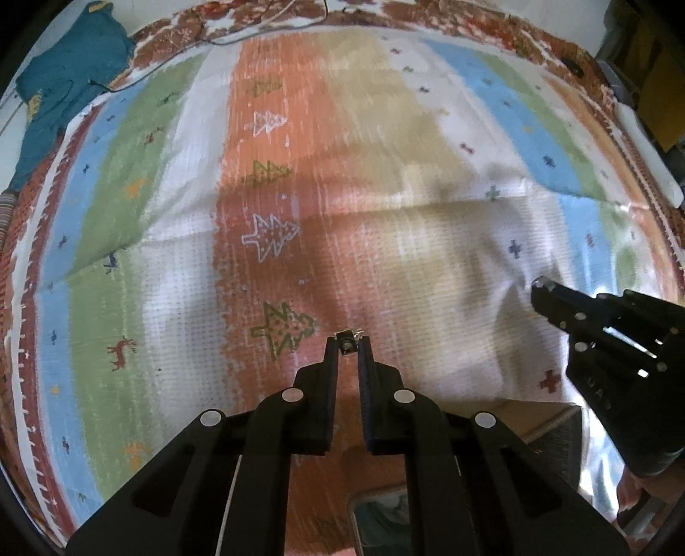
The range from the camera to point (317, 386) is nine centimetres.
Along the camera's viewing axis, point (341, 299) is seventeen centimetres out.
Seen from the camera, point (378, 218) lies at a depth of nineteen centimetres.
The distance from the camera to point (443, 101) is twenty-four centimetres.
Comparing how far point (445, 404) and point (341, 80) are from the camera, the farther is point (341, 80).
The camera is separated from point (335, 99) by twenty-three centimetres.
